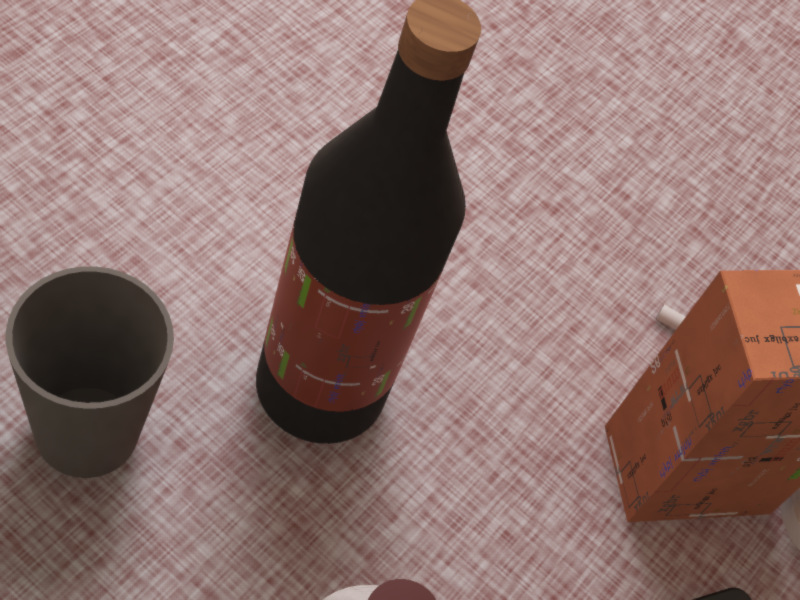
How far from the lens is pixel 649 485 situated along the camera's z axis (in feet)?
2.461

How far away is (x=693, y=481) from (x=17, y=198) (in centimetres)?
42.2

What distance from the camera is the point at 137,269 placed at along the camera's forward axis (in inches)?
31.52

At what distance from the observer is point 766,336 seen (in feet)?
2.140

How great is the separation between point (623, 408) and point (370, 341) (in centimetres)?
18.5

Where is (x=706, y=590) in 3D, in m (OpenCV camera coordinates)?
(0.172, 0.163, 0.768)

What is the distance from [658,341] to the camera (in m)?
0.852

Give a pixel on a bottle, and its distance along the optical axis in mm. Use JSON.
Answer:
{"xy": [370, 240], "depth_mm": 606}

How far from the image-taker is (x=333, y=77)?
910 mm

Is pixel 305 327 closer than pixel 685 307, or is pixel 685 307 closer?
pixel 305 327

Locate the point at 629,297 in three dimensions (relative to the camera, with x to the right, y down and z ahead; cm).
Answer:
(14.5, -0.2, 86.5)

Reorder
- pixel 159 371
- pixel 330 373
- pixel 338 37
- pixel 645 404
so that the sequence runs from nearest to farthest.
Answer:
pixel 159 371
pixel 330 373
pixel 645 404
pixel 338 37

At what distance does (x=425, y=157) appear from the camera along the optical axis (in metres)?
0.585

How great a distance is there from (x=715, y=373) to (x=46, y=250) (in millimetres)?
386

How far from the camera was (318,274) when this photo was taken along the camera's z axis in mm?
638

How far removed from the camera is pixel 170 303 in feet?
2.602

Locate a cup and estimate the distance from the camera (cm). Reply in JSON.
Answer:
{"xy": [88, 361], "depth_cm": 73.1}

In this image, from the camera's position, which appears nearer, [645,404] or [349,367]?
[349,367]

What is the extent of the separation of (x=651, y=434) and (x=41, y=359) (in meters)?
0.327
